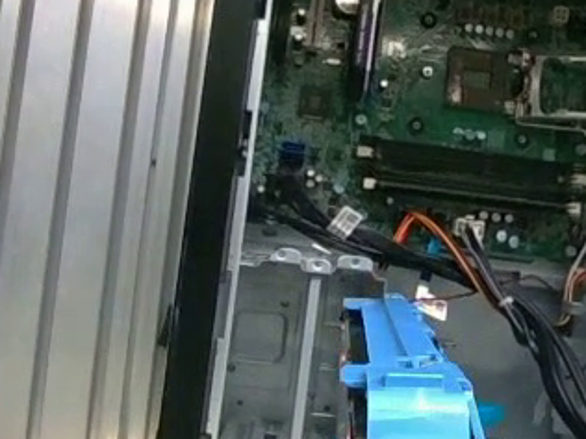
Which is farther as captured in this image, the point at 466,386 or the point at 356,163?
the point at 356,163

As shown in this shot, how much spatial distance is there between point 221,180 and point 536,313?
0.221m

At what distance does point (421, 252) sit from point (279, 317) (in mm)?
119

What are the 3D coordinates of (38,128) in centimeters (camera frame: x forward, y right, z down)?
(52.1, -17.5, -6.3)

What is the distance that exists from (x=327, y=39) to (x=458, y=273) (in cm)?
18.1

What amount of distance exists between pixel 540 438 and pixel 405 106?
0.249m

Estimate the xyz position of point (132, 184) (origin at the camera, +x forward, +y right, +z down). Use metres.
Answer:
(0.520, -0.110, -0.025)

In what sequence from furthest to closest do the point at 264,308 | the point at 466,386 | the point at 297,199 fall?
1. the point at 264,308
2. the point at 297,199
3. the point at 466,386

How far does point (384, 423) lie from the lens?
0.399 feet

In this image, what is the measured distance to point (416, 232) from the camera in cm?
47.0

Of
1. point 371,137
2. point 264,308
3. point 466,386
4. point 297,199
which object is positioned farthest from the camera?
point 264,308

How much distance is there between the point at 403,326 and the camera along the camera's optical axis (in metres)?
0.173

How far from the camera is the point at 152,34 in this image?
1.712 ft

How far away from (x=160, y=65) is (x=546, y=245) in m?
0.297

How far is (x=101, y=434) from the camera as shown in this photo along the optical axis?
51.6 centimetres

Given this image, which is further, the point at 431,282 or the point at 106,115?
the point at 106,115

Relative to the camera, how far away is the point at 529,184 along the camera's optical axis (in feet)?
1.610

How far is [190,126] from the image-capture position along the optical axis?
52.1 centimetres

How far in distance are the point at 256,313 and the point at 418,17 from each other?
23.3 centimetres

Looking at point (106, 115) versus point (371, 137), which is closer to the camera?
point (371, 137)

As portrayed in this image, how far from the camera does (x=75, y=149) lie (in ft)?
1.709

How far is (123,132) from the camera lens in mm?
521

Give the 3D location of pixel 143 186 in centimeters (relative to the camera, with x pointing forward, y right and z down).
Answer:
(52.0, -10.2, -2.4)
